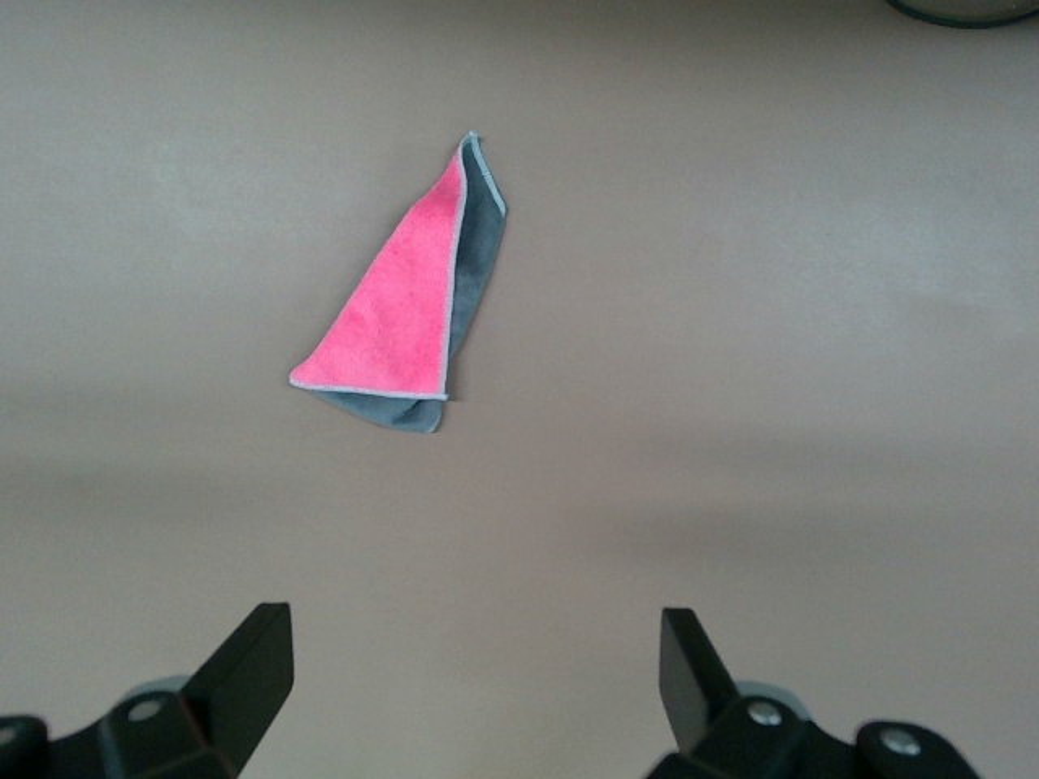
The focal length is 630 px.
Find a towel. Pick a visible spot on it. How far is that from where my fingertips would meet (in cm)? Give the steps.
Where the fingertips would meet: at (482, 620), depth ≈ 16.4 cm
Towel: at (380, 361), depth ≈ 54.3 cm
Ahead = object depth - fingertip depth = 54.3 - 16.4 = 37.9 cm
Right of the fingertips ≈ -11.2 cm
Down from the fingertips ≈ -8.6 cm
Distance = √(ahead² + right² + down²) = √(37.9² + (-11.2)² + (-8.6)²) = 40.4 cm
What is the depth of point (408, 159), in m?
0.533
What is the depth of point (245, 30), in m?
0.511
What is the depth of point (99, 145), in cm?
52.3
